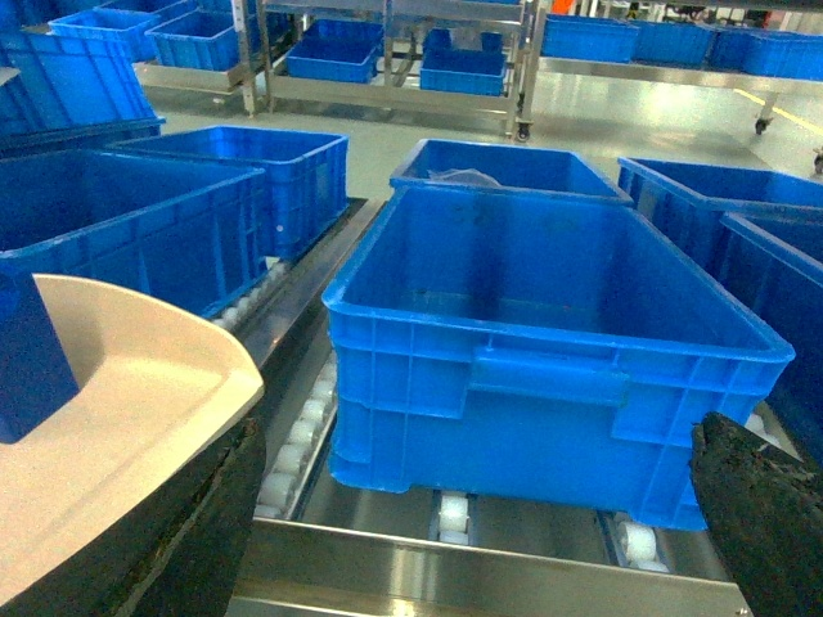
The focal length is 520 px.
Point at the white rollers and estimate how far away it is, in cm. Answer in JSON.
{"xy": [452, 514], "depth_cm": 41.3}
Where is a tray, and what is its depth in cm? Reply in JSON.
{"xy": [116, 410], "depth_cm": 28.3}
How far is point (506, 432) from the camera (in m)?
0.379
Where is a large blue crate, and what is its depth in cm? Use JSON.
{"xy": [539, 347], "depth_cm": 34.1}
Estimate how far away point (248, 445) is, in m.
0.092
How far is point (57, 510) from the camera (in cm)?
23.1
